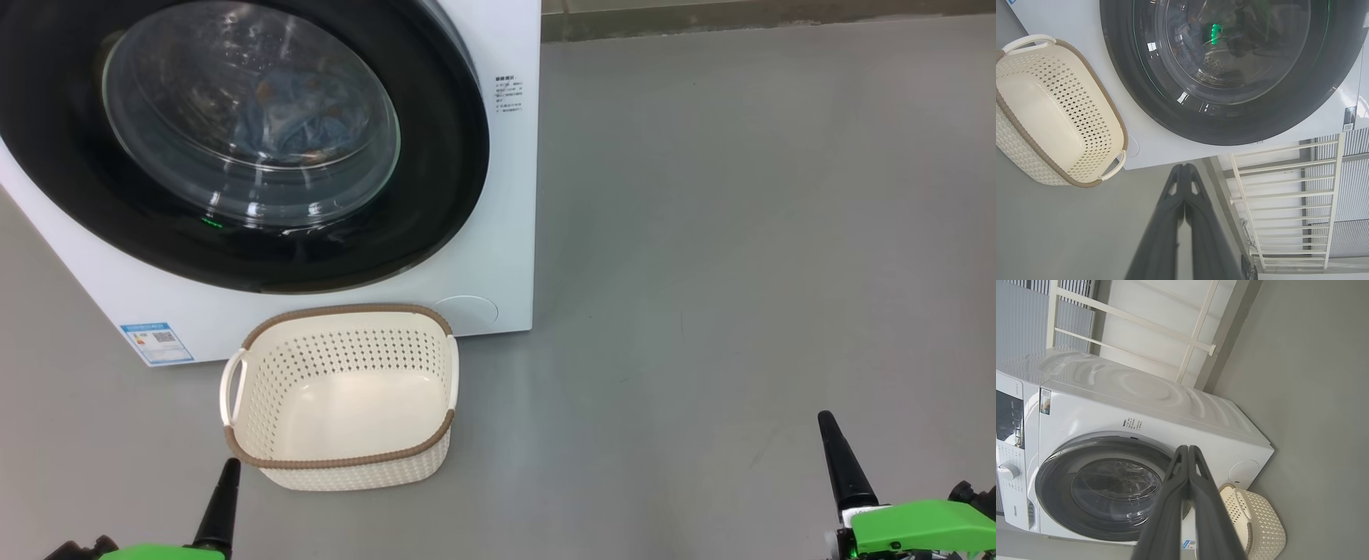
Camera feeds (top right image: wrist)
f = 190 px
<question>Before I do anything, I need to know how wide the basket near (1045,113) is. Give it in inches. Leave out the unit.</question>
<answer>9</answer>
<question>Which sits further from the lens, the white metal rack near (1283,196) or the basket near (1045,113)?</question>
<answer>white metal rack</answer>
<question>For the log: distance between the basket near (1045,113) and the white metal rack near (1283,196) in inches? Leave out the unit.</question>
<answer>75</answer>
